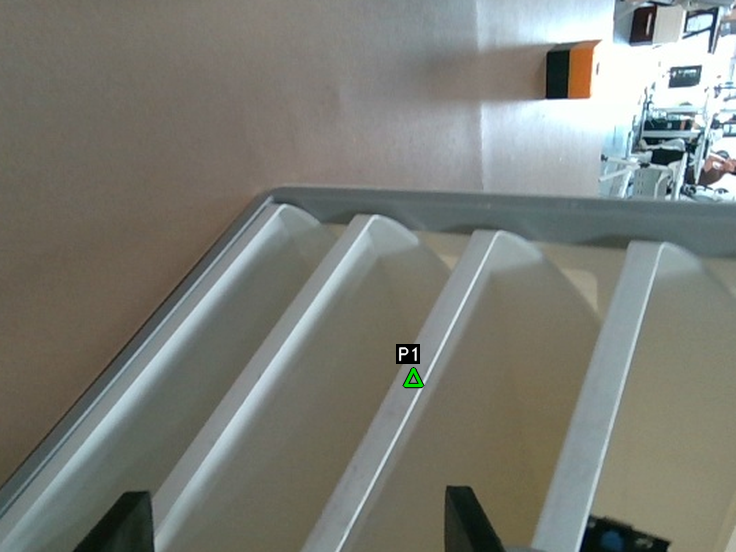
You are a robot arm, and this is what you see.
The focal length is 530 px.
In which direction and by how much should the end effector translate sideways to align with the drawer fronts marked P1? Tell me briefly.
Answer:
Probably 4.1 centimeters right.
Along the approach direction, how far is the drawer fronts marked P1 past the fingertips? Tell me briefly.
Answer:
Still 4.8 centimeters.
